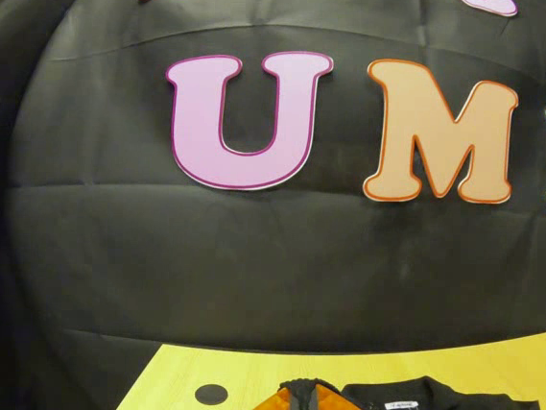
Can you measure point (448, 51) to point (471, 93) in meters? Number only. 0.117
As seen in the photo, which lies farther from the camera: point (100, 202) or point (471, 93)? point (100, 202)
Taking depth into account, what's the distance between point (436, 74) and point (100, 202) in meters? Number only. 0.709
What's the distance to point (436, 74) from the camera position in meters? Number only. 0.474
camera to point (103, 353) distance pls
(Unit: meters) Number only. 0.536
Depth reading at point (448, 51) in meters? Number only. 0.468
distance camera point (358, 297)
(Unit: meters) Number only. 0.520
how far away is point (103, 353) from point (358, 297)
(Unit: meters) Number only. 0.585
